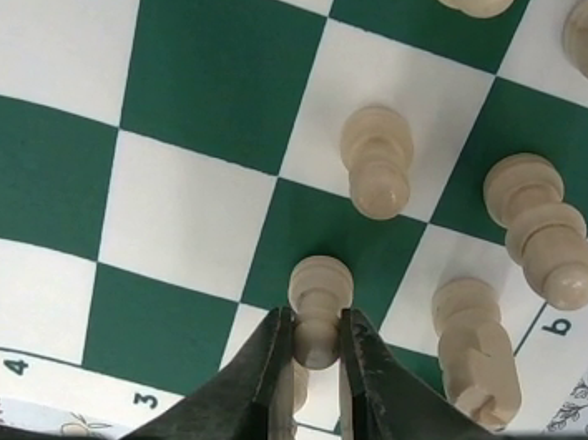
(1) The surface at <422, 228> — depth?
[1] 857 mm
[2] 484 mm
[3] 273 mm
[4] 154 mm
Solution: [4]
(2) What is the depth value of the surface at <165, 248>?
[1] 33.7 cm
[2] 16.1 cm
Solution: [2]
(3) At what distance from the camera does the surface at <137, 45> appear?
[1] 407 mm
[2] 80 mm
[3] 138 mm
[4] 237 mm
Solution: [3]
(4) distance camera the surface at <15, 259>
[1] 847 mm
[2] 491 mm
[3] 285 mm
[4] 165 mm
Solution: [4]
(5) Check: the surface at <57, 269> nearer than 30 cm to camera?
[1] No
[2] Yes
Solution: [2]
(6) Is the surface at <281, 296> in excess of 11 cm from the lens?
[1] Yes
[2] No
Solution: [1]
